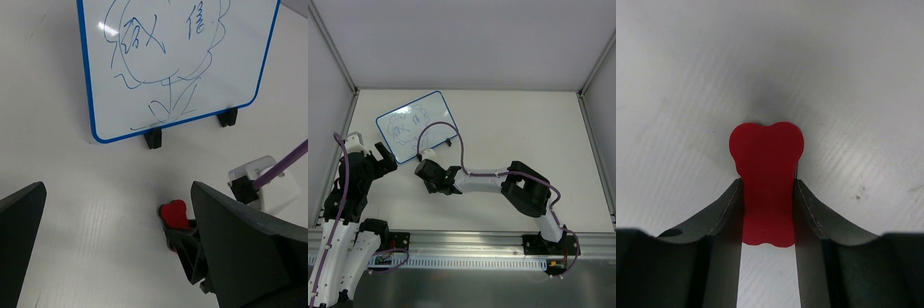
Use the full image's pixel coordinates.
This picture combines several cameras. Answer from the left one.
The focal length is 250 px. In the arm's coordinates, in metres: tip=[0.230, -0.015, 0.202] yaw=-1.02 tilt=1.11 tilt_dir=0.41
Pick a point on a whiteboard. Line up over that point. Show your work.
Whiteboard: at (176, 57)
Spot straight below the gripper: (76, 200)
Offset right in the picture ≈ 0.111 m
Offset up in the picture ≈ 0.181 m
Picture right, in the arm's axes = (cos(yaw), sin(yaw)) = (cos(-1.02), sin(-1.02)) = (0.523, -0.852)
Picture up, in the arm's axes = (-sin(yaw), cos(yaw)) = (0.852, 0.523)
Move = offset right * picture right + offset up * picture up = 0.111 * (0.523, -0.852) + 0.181 * (0.852, 0.523) = (0.212, 0.000) m
New position = tip + move = (0.230, -0.015) + (0.212, 0.000) = (0.442, -0.015) m
Length of the move = sqrt(0.212^2 + 0.000^2) = 0.212 m
Lined up to begin with (within 0.02 m)? 0.212 >= 0.02, so no
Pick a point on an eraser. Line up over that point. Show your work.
Eraser: at (173, 213)
Spot straight below the gripper: (76, 200)
Offset right in the picture ≈ 0.131 m
Offset up in the picture ≈ -0.017 m
Picture right, in the arm's axes = (cos(yaw), sin(yaw)) = (cos(-1.02), sin(-1.02)) = (0.523, -0.852)
Picture up, in the arm's axes = (-sin(yaw), cos(yaw)) = (0.852, 0.523)
Move = offset right * picture right + offset up * picture up = 0.131 * (0.523, -0.852) + (-0.017) * (0.852, 0.523) = (0.054, -0.121) m
New position = tip + move = (0.230, -0.015) + (0.054, -0.121) = (0.284, -0.136) m
Length of the move = sqrt(0.054^2 + (-0.121)^2) = 0.133 m
Lined up to begin with (within 0.02 m)? 0.133 >= 0.02, so no
